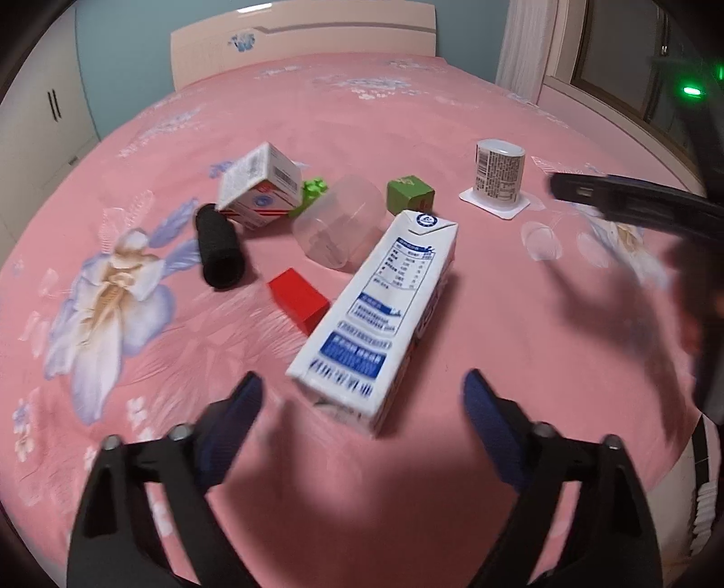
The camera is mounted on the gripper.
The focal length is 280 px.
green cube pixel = (x=409, y=194)
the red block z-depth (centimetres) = 15.9
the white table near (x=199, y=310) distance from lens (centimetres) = Not in this picture
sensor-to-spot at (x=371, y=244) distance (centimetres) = 20.9
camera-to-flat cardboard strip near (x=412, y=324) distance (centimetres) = Flat cardboard strip not visible
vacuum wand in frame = 0
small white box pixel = (x=260, y=187)
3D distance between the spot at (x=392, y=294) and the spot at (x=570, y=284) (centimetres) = 17.2
